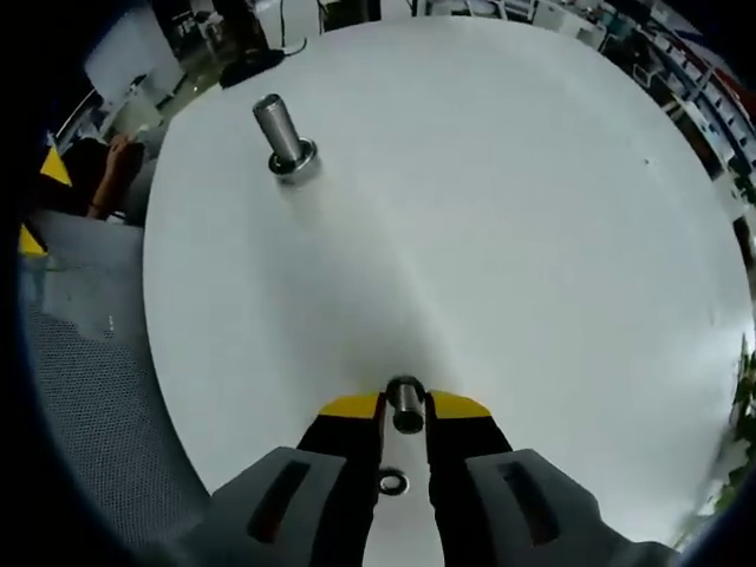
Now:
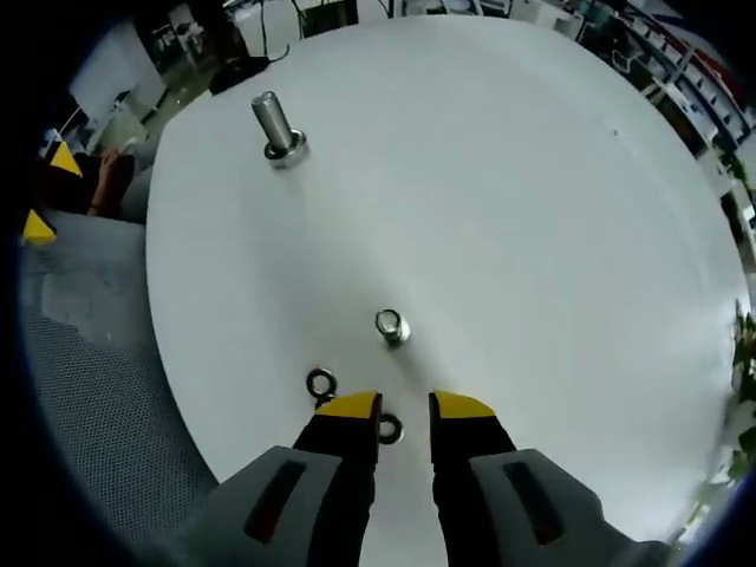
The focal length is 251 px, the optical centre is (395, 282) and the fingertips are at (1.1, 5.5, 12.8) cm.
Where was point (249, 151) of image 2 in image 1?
[255, 159]
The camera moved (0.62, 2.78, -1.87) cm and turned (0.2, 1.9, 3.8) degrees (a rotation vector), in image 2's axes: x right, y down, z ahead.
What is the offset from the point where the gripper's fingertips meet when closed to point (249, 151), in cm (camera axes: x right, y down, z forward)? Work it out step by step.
Same point in image 1: (255, 159)
Lens distortion: too large to triangulate
Depth ≈ 18.7 cm
Right of the camera ≈ -14.1 cm
Down from the camera ≈ -12.6 cm
From the fingertips = (right, down, depth) − fingertips = (-14.1, -12.6, 18.7) − (1.1, 5.5, 12.8) = (-15.2, -18.1, 5.9) cm
Between the fingers? no
